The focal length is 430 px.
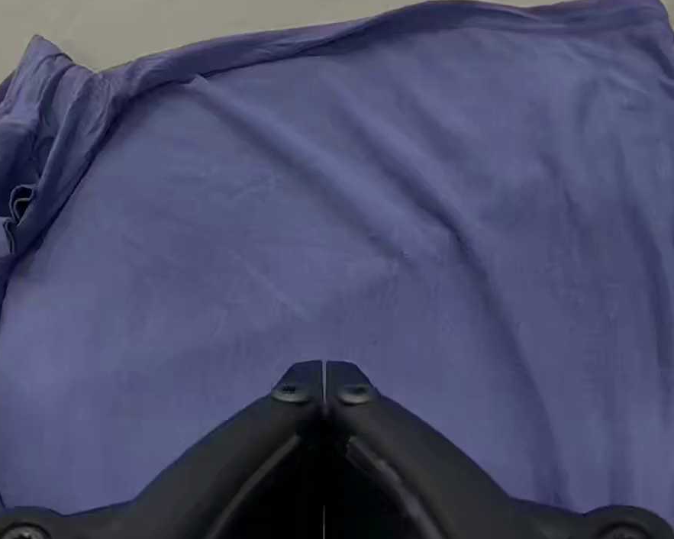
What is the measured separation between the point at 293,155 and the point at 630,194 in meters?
0.173

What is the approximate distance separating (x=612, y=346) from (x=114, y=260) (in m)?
0.251

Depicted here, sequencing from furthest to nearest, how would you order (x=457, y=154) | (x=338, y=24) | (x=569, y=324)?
(x=338, y=24)
(x=457, y=154)
(x=569, y=324)

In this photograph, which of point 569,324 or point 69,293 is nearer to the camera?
point 569,324

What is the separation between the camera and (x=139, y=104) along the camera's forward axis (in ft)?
0.898

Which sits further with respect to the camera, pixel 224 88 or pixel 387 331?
pixel 224 88

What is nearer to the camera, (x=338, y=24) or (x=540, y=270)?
(x=540, y=270)

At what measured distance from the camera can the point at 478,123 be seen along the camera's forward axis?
206 millimetres

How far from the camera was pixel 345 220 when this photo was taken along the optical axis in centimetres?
20.5

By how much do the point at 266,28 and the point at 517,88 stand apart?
0.181m

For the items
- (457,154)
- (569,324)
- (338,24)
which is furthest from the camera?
(338,24)

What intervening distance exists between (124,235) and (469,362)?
0.195 metres

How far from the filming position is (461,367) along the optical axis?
17.0 cm

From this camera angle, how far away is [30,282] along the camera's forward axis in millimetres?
235

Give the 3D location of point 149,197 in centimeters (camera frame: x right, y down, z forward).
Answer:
(-11.1, -3.9, 23.9)

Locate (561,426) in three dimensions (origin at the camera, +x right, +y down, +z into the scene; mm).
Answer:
(87, 66, 154)

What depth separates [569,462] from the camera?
0.149 m

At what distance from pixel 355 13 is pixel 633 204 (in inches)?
8.39

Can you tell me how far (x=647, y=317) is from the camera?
15.6 cm

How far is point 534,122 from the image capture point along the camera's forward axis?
0.198 meters

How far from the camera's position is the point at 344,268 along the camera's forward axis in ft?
0.646

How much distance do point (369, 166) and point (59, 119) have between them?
0.239 metres

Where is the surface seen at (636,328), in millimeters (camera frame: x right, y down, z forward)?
(125, 31, 156)
